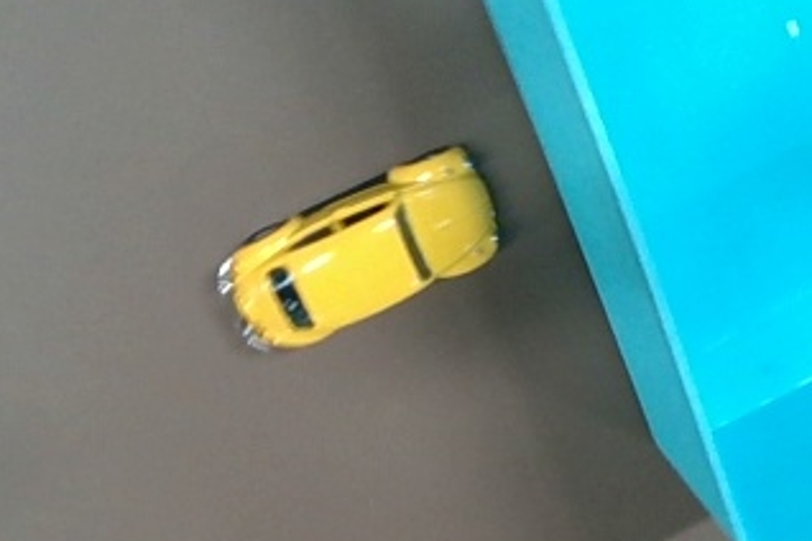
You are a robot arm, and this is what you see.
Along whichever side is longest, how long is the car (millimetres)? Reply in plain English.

Around 108 mm, longest side.

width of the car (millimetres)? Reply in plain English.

The car: about 46 mm.

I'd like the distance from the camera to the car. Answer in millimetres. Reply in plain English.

Roughly 373 mm from the viewpoint.

